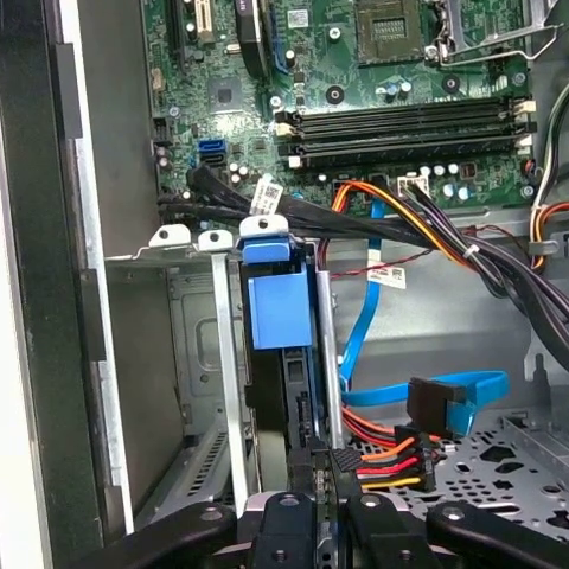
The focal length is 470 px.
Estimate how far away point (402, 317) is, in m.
0.327
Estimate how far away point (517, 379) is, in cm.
32.6
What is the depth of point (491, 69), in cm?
30.2
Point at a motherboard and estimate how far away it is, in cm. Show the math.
Position in the image: (300, 94)
Opposite edges: (152, 104), (532, 104)
Apparent size = 532 - 152 = 380 px
True size ≈ 24.0 cm
Depth = focal length × true size / apparent size = 470 × 24.0 / 380 = 29.7 cm
